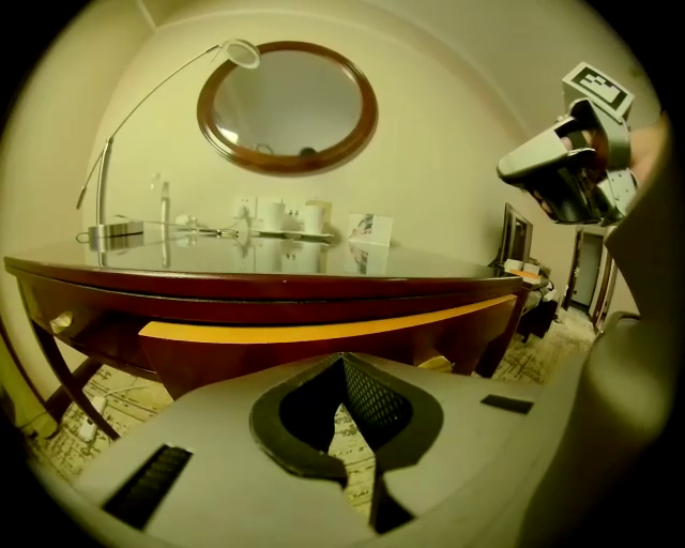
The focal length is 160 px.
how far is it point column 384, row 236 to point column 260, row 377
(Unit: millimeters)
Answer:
Approximately 600 millimeters.
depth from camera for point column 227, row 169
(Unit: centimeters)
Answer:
Approximately 48.8 centimeters.
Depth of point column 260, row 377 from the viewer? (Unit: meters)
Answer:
Approximately 0.073 meters.
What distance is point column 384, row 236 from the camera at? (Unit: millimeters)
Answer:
Approximately 596 millimeters.
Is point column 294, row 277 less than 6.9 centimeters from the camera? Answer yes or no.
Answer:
No.
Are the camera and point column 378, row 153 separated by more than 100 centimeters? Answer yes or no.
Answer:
No.
